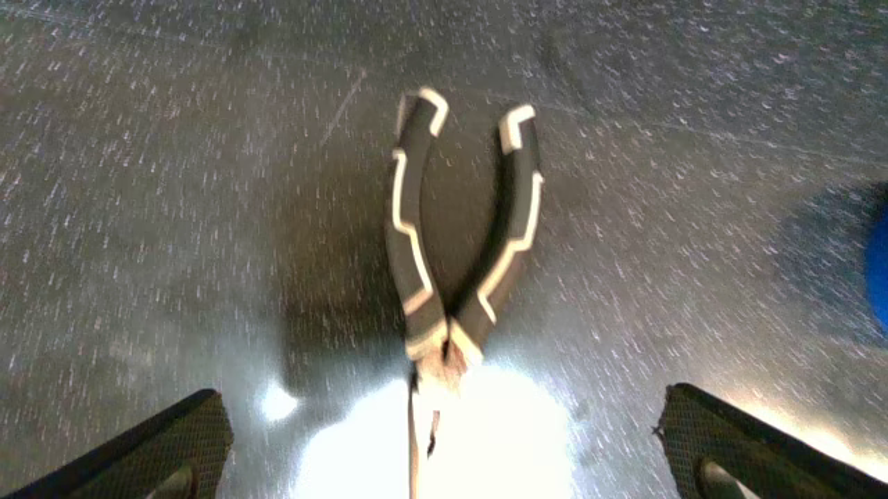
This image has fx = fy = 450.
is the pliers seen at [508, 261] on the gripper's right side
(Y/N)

Y.

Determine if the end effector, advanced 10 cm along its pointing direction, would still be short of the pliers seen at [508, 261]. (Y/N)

N.

